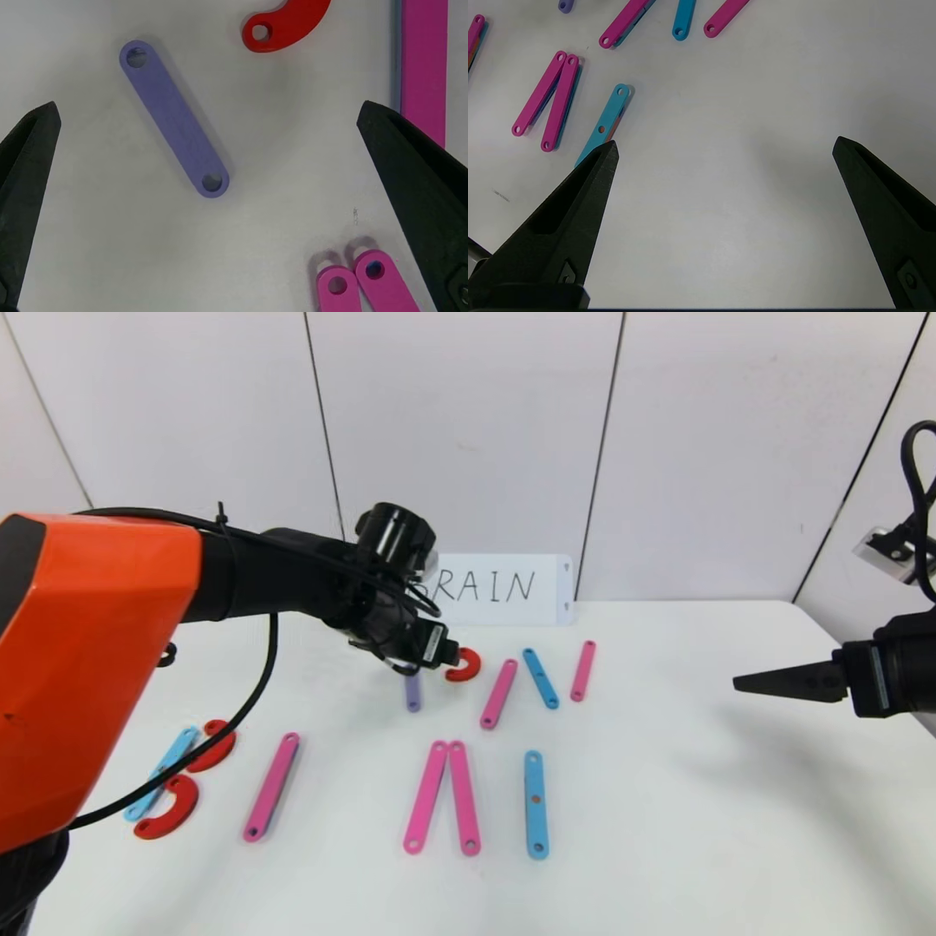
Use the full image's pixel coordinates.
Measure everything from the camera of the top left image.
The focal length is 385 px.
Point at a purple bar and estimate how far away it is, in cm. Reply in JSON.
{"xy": [174, 117], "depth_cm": 18.8}
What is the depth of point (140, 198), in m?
0.20
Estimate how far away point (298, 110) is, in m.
0.19
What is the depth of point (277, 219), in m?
0.20
